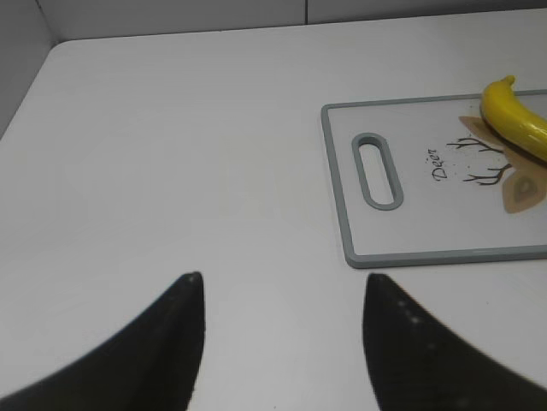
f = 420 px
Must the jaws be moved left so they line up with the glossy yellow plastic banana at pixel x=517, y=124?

No

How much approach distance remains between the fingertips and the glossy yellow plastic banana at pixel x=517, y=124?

About 33.8 centimetres

